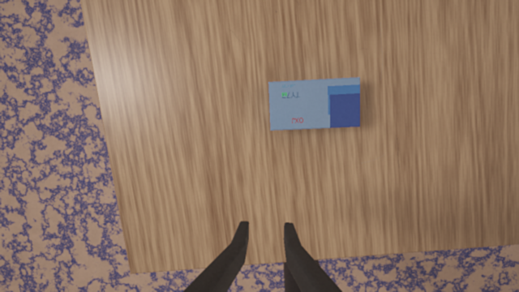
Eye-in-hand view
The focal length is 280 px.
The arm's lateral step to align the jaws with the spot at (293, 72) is 1 inch right.
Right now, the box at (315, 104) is 5 inches from the gripper tips.
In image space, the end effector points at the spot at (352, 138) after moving up.
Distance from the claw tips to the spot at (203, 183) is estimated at 5 inches.
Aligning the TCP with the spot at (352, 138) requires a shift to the right.
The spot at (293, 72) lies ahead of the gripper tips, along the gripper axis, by 4 inches.
